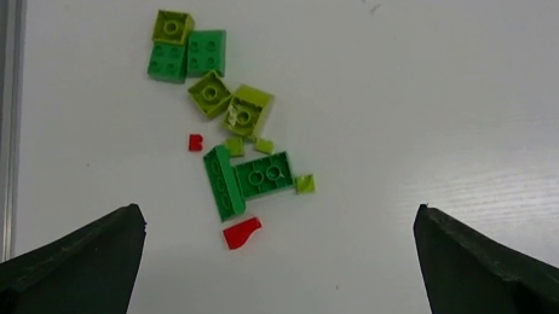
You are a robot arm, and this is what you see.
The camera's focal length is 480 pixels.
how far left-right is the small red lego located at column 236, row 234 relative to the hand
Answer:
4.7 centimetres to the left, more or less.
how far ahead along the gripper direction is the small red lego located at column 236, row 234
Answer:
Approximately 13.7 centimetres.
